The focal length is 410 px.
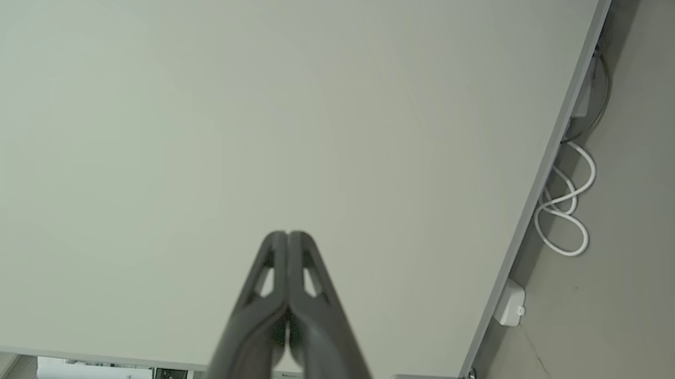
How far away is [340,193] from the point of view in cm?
77.8

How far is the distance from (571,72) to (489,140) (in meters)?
0.16

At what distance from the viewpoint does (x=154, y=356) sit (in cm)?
92.3

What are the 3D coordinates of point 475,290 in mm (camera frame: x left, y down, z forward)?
(-295, 220, 902)

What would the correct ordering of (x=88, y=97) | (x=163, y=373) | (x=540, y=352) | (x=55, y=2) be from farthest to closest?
1. (x=163, y=373)
2. (x=540, y=352)
3. (x=88, y=97)
4. (x=55, y=2)

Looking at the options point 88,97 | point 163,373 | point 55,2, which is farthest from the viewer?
point 163,373

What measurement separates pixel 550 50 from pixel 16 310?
3.914ft

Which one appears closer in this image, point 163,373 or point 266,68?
point 266,68

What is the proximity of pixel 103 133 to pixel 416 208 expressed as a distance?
1.935ft

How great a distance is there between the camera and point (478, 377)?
1080 millimetres

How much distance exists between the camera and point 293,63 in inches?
26.50

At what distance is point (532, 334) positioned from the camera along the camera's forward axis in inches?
34.54

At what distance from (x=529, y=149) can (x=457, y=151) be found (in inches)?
5.00

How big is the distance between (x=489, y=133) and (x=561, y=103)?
12.4 centimetres

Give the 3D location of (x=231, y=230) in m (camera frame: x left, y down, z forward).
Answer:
(0.211, 0.082, 0.793)

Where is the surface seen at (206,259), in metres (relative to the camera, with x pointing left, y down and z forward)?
(0.272, 0.145, 0.819)

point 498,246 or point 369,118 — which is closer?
point 369,118

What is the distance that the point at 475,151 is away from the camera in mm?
764

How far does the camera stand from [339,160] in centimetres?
75.0

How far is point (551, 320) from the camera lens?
2.709ft

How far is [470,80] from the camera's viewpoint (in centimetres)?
71.0

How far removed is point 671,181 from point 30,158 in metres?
1.03
